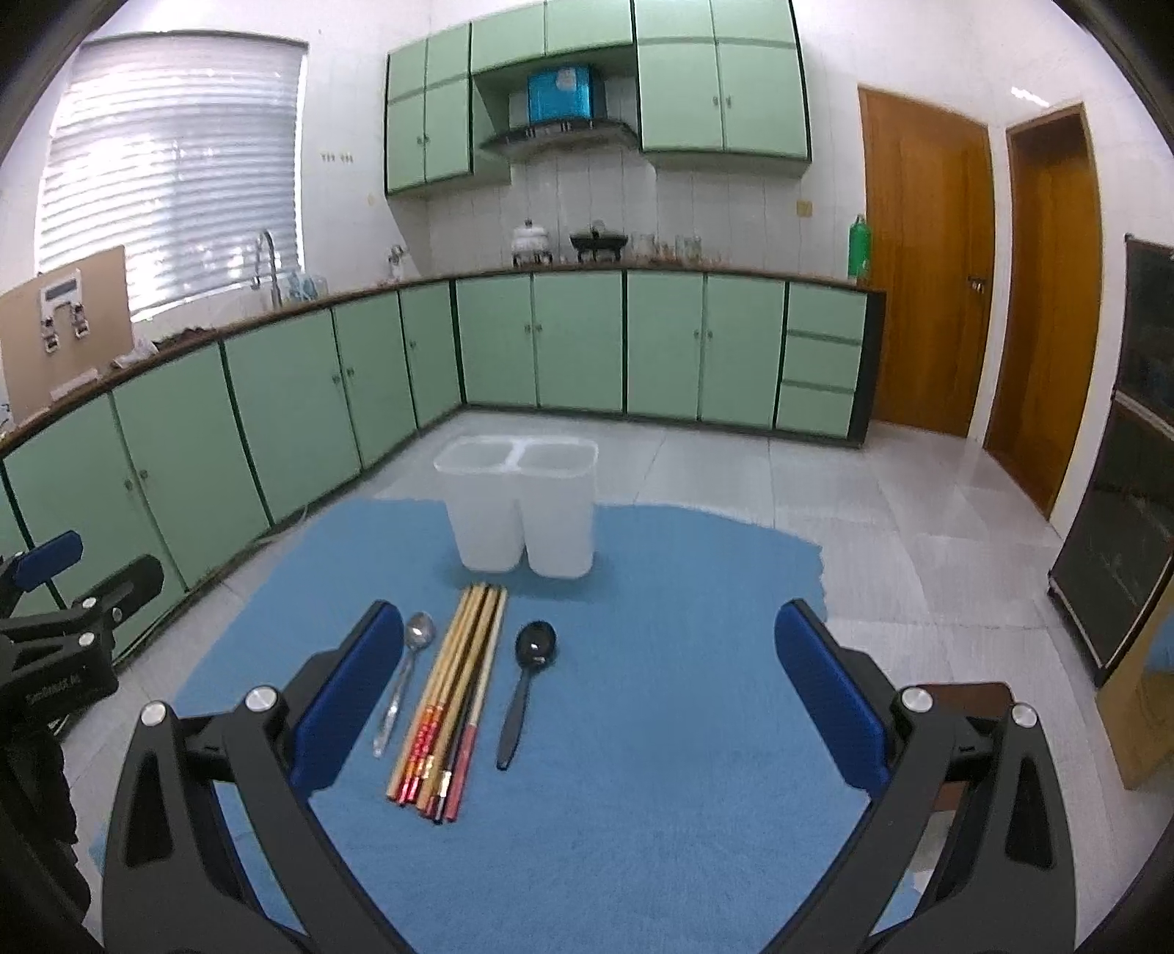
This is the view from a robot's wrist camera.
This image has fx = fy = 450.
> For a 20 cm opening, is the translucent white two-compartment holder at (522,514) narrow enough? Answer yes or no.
yes
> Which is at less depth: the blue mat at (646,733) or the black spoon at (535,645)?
the blue mat
